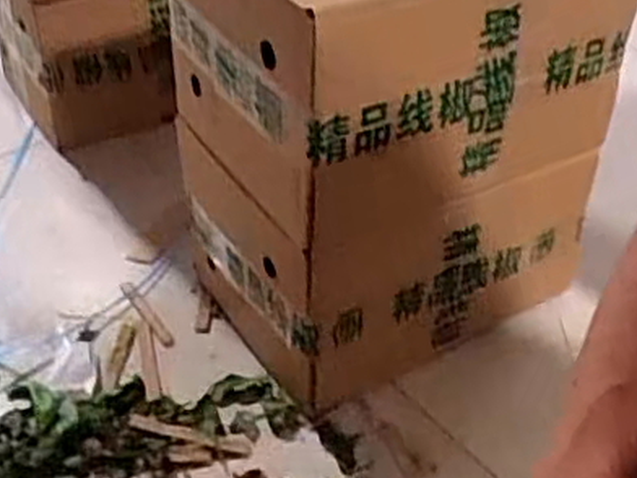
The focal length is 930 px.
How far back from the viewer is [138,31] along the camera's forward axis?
2.855ft

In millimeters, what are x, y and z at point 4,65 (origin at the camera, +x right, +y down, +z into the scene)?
(-344, -191, 1061)

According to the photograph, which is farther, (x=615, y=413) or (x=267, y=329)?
(x=267, y=329)

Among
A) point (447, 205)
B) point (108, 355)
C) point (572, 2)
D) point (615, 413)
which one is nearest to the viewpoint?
point (615, 413)

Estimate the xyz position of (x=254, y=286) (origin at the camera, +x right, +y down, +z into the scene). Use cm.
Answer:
(-4.8, 3.7, 71.8)

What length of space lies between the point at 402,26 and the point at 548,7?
104 millimetres

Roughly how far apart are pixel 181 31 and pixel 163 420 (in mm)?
291

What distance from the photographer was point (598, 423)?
34.3 centimetres

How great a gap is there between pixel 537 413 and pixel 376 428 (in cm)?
13.2

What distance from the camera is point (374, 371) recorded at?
0.720 m

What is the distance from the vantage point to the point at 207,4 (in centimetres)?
59.6

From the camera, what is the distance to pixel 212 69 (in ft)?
2.066

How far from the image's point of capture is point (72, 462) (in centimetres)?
69.0

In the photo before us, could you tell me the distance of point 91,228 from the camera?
2.846ft

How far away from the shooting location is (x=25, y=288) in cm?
81.3

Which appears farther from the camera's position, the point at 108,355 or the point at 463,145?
the point at 108,355

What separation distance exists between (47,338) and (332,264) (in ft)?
0.905

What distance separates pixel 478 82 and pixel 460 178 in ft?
0.266

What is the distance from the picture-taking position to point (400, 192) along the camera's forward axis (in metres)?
0.630

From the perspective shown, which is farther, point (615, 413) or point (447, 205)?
point (447, 205)

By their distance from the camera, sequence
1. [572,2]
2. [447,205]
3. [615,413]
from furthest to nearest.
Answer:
[447,205], [572,2], [615,413]

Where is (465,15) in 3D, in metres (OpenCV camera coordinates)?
(0.094, -0.143, 0.583)

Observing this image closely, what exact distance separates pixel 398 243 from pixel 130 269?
28.2 centimetres
